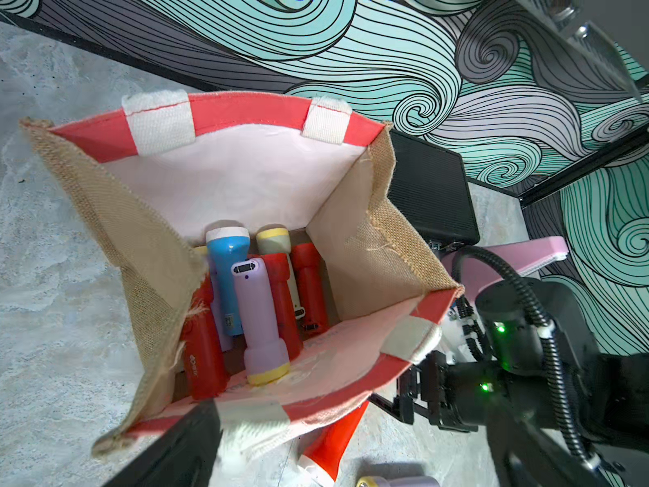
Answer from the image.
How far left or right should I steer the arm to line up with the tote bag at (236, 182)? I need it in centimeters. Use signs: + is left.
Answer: 11.9
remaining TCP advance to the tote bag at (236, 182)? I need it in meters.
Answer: 0.222
